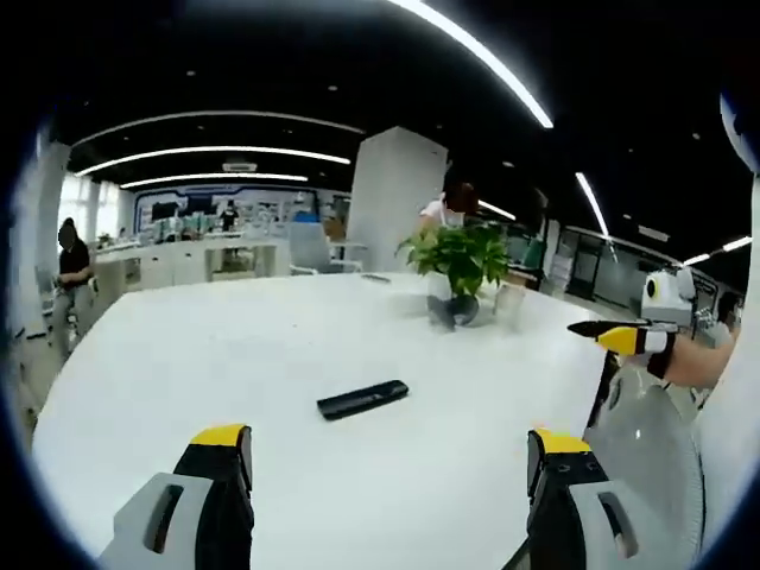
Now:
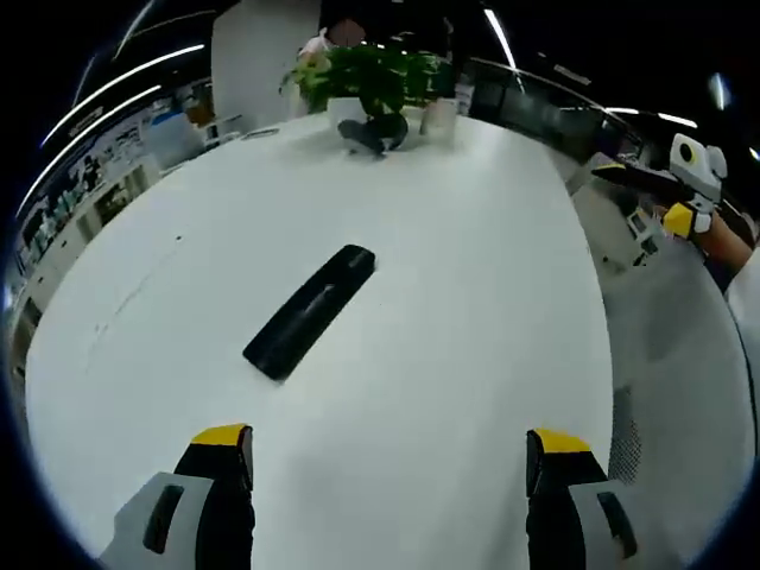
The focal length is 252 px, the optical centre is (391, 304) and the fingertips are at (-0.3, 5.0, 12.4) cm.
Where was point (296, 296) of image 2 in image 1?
[358, 391]
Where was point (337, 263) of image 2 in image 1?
[387, 386]
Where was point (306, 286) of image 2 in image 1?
[365, 389]
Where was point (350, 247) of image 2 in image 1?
[397, 381]
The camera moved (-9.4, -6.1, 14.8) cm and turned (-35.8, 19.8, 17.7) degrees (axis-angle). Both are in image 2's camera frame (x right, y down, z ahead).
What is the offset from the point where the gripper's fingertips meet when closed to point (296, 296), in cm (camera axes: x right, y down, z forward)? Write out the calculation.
Same point in image 1: (358, 391)
Lens distortion: too large to triangulate
Depth ≈ 21.7 cm
Right of the camera ≈ -8.7 cm
Down from the camera ≈ -0.8 cm
From the fingertips = (right, down, depth) - fingertips = (-8.7, -0.8, 21.7) - (-0.3, 5.0, 12.4) = (-8.4, -5.8, 9.3) cm
Between the fingers? no
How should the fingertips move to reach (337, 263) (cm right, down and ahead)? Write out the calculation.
Same point in image 1: (387, 386)
Lens distortion: small
Without the rotation = (387, 386) rotated by (35.8, -19.8, -17.7) degrees = (296, 236)
Shift in x = 296 - 337 = -41 px
Pixels from centre = 296 - 391 = -95 px
Depth = (focal length · move right - pixels from centre · move ahead) / shift = (252 · (-9.4) - (-95) · 14.8) / (-41) = (-2368.8 - (-1406)) / (-41) = -962.8 / (-41) = 23.5 cm
Right of the camera ≈ -5.2 cm
Down from the camera ≈ -4.0 cm
From the fingertips = (right, down, depth) - fingertips = (-5.2, -4.0, 23.5) - (-0.3, 5.0, 12.4) = (-4.9, -9.0, 11.1) cm
Between the fingers? no
